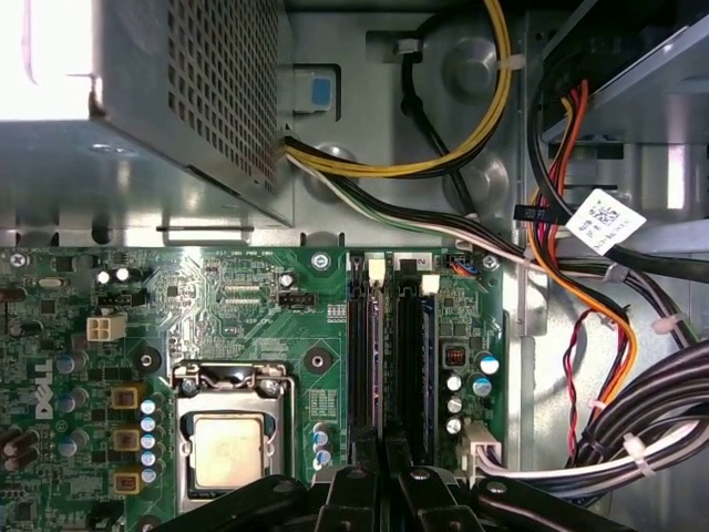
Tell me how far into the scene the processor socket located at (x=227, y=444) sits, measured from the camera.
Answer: 0.19 m
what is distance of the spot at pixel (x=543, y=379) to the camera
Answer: 0.20 m
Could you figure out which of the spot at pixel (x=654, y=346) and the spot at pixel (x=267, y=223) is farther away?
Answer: The spot at pixel (x=654, y=346)
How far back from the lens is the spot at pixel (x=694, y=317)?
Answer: 0.21 m
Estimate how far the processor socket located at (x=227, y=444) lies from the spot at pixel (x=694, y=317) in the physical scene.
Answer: 0.22 m
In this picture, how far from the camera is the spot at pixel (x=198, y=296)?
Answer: 0.19 m
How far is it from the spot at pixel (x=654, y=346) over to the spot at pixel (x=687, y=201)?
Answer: 0.07 m
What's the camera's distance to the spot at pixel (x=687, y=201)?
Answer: 0.19 m
